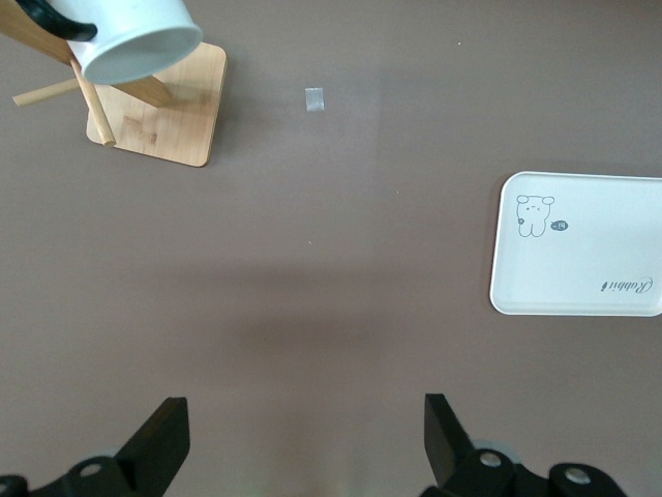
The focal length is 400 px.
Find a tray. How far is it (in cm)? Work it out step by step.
Position in the image: (577, 249)
Edges: (575, 315), (578, 174)
Size in pixels = √((578 − 575)² + (315 − 174)²) = 141 px
Real size ≈ 22.1 cm
Depth = focal length × real size ÷ size in pixels = 400 × 22.1 ÷ 141 = 62.7 cm
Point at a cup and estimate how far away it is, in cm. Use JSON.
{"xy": [122, 40], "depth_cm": 26.7}
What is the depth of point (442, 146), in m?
0.576
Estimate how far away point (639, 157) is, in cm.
60.1
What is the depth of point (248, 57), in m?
0.536
